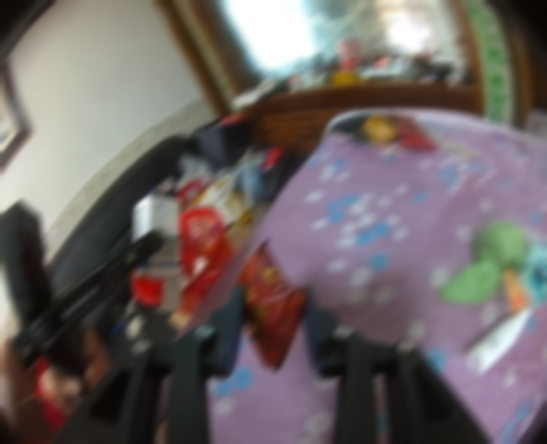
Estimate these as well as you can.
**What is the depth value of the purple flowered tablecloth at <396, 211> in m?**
Roughly 0.270 metres from the viewpoint.

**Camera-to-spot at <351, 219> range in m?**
It's about 0.292 metres away.

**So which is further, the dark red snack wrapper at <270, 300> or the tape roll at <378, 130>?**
It's the tape roll.

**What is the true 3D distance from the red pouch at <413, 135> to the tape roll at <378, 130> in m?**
My estimate is 0.083 metres.

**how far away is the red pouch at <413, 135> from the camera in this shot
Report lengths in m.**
0.361 metres.

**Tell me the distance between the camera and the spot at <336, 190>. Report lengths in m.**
Approximately 0.352 metres.

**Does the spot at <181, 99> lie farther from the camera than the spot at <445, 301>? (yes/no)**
yes

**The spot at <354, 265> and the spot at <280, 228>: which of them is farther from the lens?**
The spot at <280, 228> is more distant.

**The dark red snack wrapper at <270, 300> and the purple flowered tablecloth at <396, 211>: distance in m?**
0.248 metres

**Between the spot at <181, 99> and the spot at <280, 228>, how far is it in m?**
Around 1.487 metres.

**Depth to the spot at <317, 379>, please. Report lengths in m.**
Estimated at 0.157 metres.

